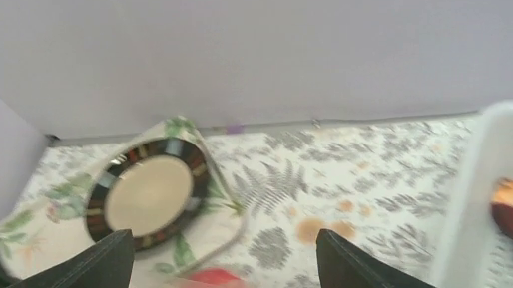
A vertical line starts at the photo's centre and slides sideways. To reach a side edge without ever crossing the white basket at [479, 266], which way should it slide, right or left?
Left
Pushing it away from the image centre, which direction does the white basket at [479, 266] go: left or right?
Right
